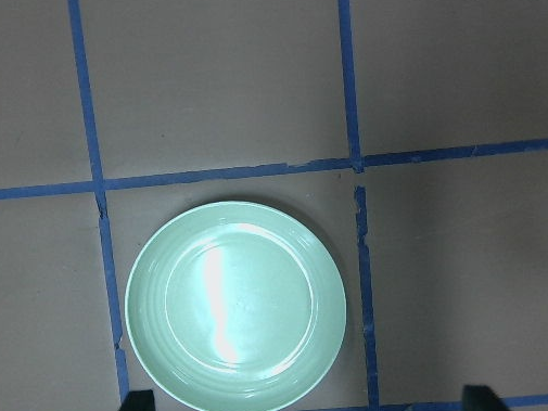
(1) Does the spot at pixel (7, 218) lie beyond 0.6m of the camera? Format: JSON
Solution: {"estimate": false}
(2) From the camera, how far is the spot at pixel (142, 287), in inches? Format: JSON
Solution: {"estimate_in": 19}
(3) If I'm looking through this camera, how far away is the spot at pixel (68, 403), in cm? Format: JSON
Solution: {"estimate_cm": 50}
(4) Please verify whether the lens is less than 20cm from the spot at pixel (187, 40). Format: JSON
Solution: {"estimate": false}
